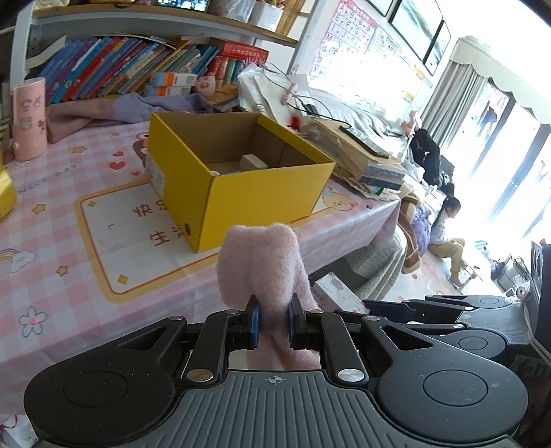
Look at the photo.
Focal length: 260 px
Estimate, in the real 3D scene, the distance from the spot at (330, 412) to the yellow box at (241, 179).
26.2 centimeters
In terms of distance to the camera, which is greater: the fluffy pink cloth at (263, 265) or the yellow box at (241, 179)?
the yellow box
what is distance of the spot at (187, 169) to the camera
28.7 centimeters
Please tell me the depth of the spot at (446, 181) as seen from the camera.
249.0 centimeters
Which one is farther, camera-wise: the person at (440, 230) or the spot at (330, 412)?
the person at (440, 230)
